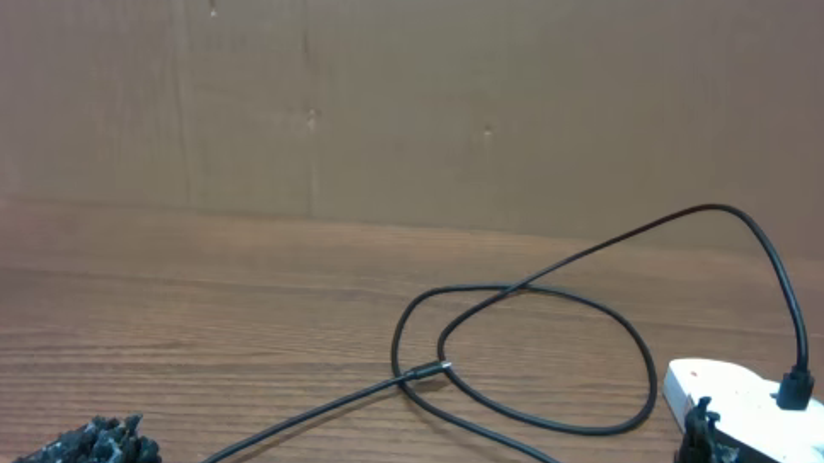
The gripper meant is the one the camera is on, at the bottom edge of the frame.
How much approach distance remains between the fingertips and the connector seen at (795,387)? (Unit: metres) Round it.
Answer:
0.16
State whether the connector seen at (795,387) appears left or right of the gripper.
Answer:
right
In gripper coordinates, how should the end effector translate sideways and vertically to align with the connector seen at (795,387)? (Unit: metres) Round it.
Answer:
right 0.20, then down 0.11
